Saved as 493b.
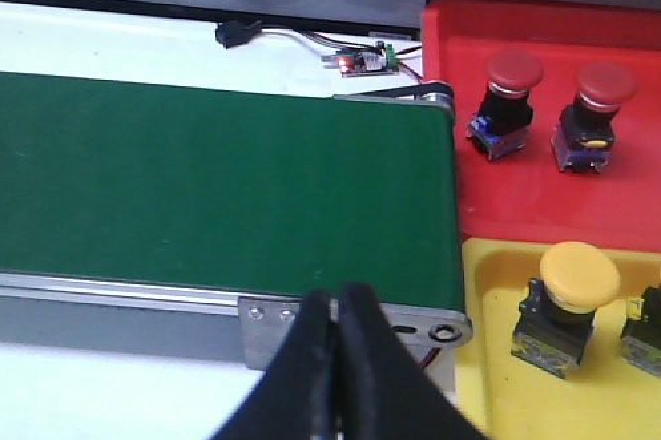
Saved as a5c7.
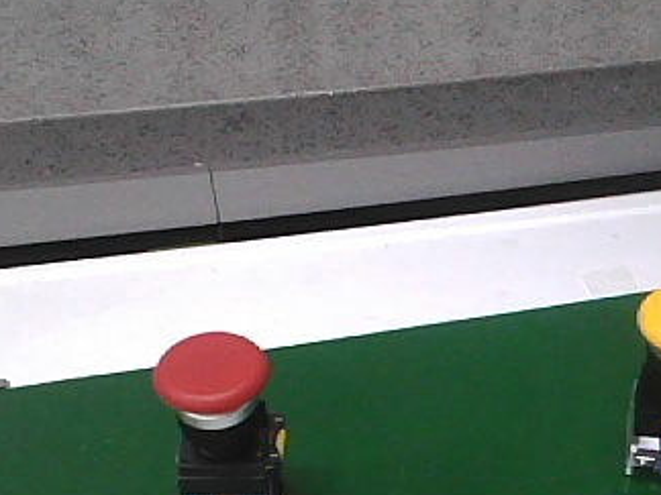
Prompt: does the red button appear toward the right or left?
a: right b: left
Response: b

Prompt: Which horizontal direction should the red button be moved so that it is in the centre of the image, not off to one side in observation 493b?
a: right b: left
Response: b

